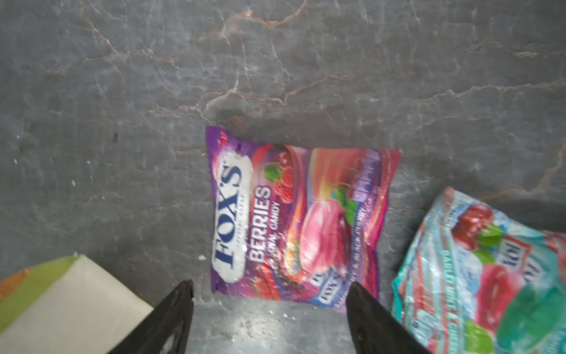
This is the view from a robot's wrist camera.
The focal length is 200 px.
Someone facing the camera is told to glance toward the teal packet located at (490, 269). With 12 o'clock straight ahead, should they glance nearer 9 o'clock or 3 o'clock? 9 o'clock
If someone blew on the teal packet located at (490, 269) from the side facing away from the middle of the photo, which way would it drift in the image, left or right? left
